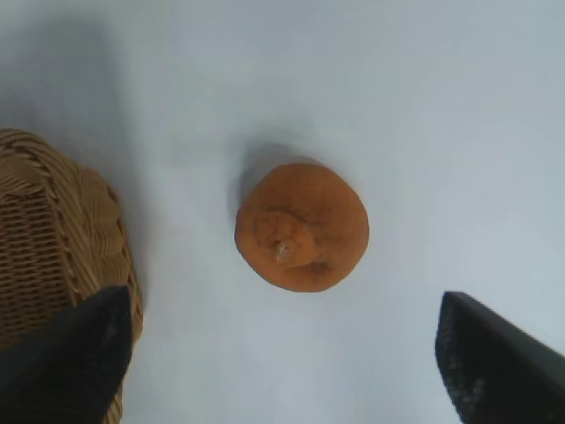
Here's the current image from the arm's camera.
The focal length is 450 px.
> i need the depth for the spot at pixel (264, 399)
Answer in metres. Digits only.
0.324
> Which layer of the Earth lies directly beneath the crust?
The mantle lies directly beneath the Earth's crust.
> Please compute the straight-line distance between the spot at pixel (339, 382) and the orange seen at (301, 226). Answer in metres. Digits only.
0.127
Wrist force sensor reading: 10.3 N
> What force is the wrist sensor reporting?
The wrist sensor is reporting 10.3 N.
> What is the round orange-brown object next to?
A brown wicker basket
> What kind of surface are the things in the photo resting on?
They are resting on a plain, pale grey or white surface.
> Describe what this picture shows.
A round orange-brown object with a knob-like bump sits on a pale surface, with part of a woven basket at the left and dark gripper fingertips at the lower corners.
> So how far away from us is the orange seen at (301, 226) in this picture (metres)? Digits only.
0.258
